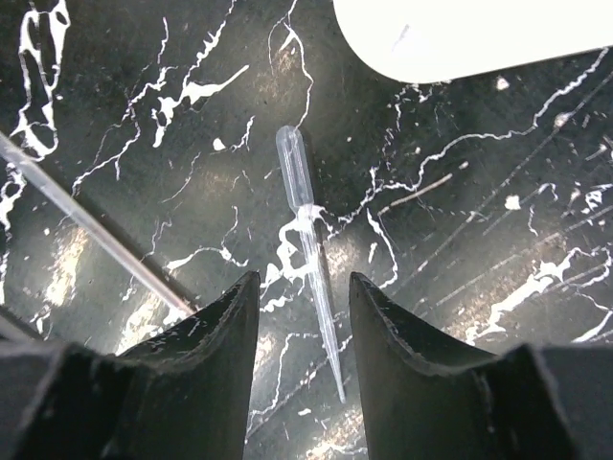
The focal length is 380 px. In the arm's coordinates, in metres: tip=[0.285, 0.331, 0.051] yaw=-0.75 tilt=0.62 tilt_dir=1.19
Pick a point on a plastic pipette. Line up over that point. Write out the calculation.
Plastic pipette: at (290, 146)
Going straight down, the gripper lands at: (327, 249)
Error right in the image ≈ -0.017 m
Error up in the image ≈ 0.050 m
Image right, in the arm's axes = (cos(yaw), sin(yaw)) = (cos(-0.75), sin(-0.75)) = (0.732, -0.682)
Image up, in the arm's axes = (-sin(yaw), cos(yaw)) = (0.682, 0.732)
Move = error right × image right + error up × image up = -0.017 × (0.732, -0.682) + 0.050 × (0.682, 0.732) = (0.022, 0.048) m
Target = tip + move = (0.285, 0.331) + (0.022, 0.048) = (0.307, 0.379) m
Distance to move = √(0.022² + 0.048²) = 0.053 m
Lined up already (within 0.02 m)? 0.053 ≥ 0.02, so no
